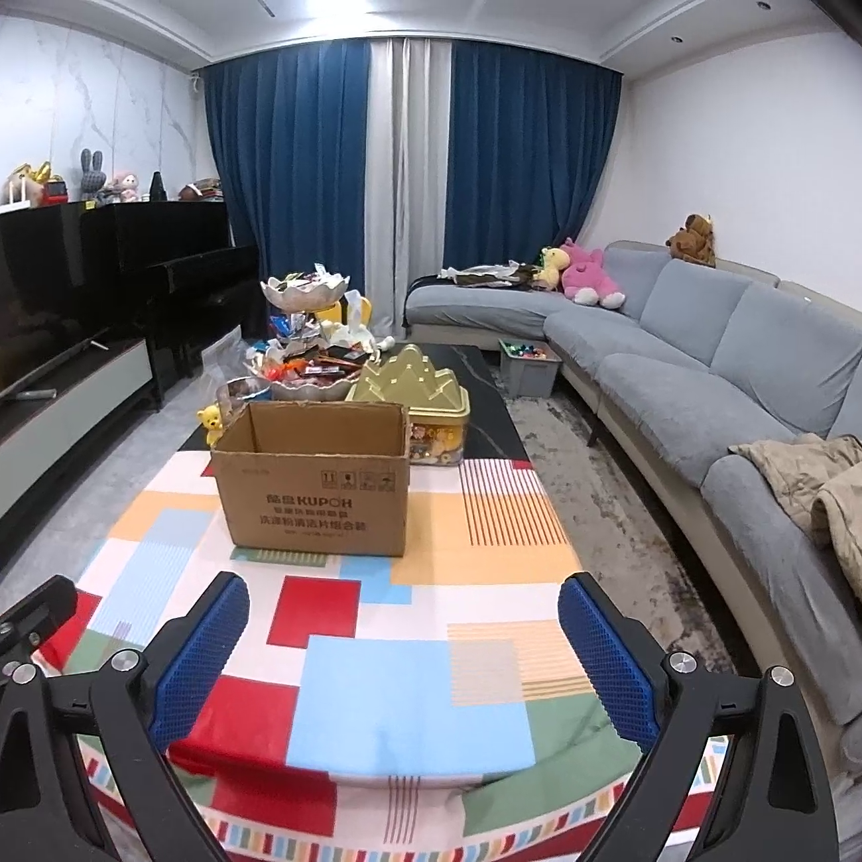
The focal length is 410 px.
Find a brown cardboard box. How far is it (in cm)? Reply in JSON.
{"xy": [307, 477], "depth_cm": 44.7}
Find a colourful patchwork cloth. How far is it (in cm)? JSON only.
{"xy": [410, 707], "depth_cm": 33.9}
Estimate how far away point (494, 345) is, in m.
2.094
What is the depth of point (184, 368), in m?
2.209
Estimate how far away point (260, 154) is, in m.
2.164
